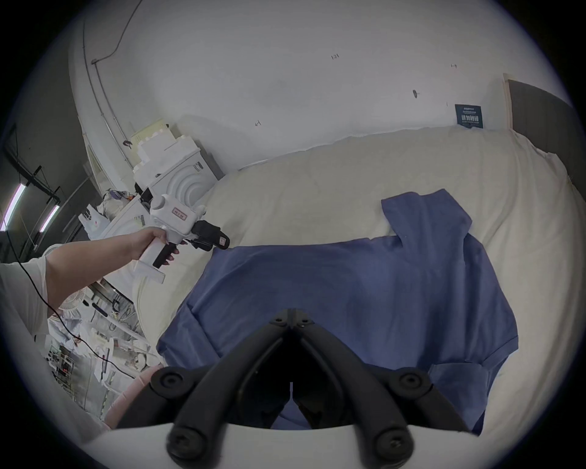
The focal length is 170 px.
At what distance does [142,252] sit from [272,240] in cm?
31.2

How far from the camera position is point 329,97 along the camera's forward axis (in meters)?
0.739

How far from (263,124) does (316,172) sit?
28.71 inches

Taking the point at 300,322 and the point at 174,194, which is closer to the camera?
the point at 300,322

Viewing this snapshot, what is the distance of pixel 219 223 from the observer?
0.618 m

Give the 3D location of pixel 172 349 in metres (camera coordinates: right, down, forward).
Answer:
(-0.271, 0.257, 0.271)

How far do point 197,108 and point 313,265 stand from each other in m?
1.576

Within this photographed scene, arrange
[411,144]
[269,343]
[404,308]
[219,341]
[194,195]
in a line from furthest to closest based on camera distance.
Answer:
[194,195]
[411,144]
[219,341]
[404,308]
[269,343]

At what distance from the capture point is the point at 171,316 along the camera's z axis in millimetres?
363

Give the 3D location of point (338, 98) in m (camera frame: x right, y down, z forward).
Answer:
(0.240, -0.732, 0.722)

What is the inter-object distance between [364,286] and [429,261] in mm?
109

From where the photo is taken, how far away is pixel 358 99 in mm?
686

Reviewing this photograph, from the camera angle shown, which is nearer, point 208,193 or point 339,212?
point 339,212

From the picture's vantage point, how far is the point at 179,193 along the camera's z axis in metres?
1.113

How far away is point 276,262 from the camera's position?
13.50 inches

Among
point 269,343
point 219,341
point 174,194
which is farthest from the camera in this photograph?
point 174,194

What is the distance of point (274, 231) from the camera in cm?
42.2

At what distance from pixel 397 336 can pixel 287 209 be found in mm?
392

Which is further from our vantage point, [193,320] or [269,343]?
[193,320]

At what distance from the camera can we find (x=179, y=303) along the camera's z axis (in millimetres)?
386

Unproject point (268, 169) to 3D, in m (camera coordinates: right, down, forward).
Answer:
(-0.131, -0.343, 0.861)

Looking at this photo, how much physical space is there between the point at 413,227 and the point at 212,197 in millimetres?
1012

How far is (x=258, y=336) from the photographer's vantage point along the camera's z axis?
0.074 m
